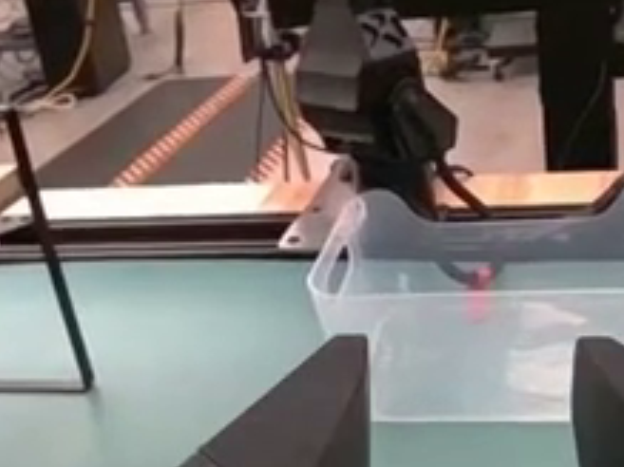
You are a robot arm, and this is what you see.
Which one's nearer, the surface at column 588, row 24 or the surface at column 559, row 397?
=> the surface at column 559, row 397
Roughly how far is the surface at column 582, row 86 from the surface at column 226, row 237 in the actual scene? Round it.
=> 0.47 meters
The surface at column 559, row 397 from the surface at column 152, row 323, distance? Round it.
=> 0.29 meters
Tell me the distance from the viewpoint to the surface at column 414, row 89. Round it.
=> 0.60 meters
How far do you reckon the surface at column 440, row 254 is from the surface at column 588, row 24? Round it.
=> 0.47 meters
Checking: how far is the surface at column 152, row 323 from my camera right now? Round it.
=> 0.64 meters
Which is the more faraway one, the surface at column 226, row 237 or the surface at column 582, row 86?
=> the surface at column 582, row 86
